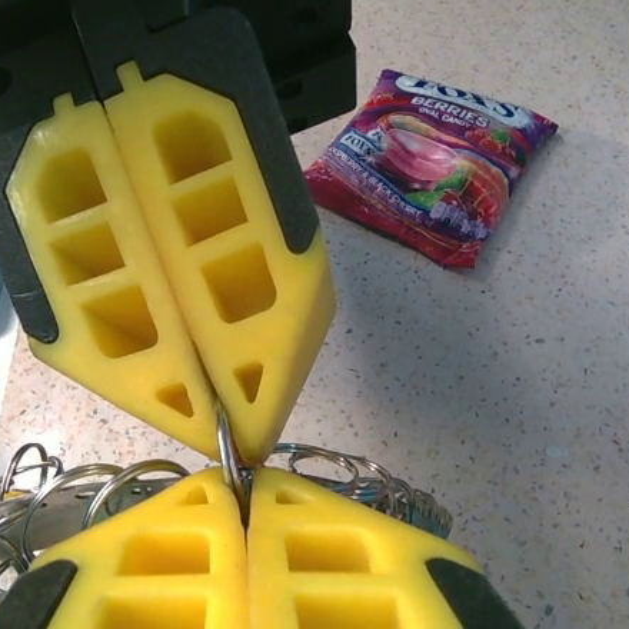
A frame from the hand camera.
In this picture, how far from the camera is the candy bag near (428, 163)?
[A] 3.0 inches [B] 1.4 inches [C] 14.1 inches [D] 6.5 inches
C
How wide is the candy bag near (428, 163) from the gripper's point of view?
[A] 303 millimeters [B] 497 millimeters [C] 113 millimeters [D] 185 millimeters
C
